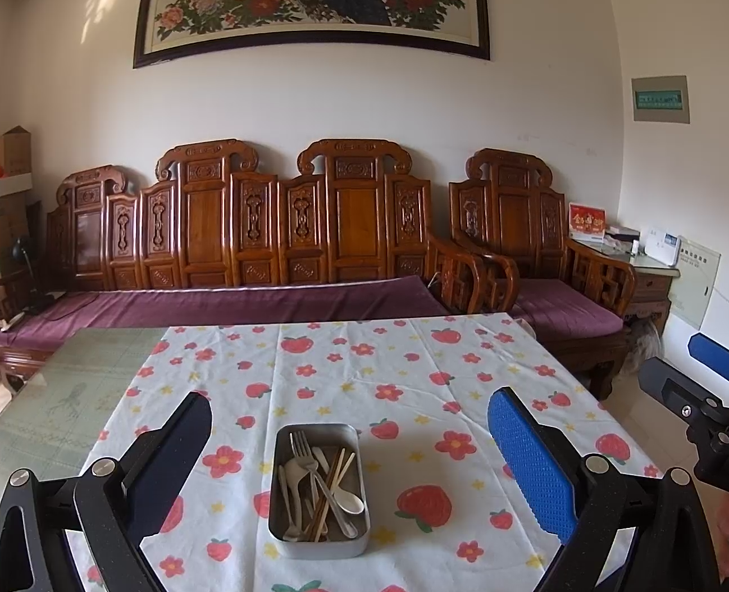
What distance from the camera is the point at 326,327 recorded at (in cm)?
91.7

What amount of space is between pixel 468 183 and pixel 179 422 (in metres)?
1.70

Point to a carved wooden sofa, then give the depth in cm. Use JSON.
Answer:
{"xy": [250, 229], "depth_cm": 148.5}

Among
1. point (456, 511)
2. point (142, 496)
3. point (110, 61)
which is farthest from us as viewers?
point (110, 61)

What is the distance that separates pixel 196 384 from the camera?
658 mm

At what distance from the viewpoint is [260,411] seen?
1.967 ft

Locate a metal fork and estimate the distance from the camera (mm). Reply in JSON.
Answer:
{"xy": [302, 448], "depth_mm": 494}

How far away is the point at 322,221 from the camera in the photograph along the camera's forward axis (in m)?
1.52

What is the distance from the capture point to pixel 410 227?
5.156 feet

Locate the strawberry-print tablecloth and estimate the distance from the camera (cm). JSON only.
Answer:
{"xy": [408, 364], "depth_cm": 76.3}

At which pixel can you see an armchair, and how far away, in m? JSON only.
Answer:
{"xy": [537, 246], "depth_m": 1.650}

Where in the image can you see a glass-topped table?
(65, 397)

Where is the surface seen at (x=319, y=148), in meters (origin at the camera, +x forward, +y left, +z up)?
(1.450, 0.199, 0.668)

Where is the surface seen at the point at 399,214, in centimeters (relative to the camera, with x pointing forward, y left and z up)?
(155.8, -16.1, 37.3)

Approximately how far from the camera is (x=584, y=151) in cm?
161.4

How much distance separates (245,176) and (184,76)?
2.100 feet

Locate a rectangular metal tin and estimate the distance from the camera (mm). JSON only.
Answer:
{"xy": [279, 527], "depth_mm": 369}

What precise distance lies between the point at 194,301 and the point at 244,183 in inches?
22.57

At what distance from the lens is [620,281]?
50.42 inches

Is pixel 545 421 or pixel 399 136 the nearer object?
pixel 545 421

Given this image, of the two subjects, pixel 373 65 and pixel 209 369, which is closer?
pixel 209 369

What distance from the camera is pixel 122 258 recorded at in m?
1.41

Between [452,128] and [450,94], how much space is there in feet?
0.58
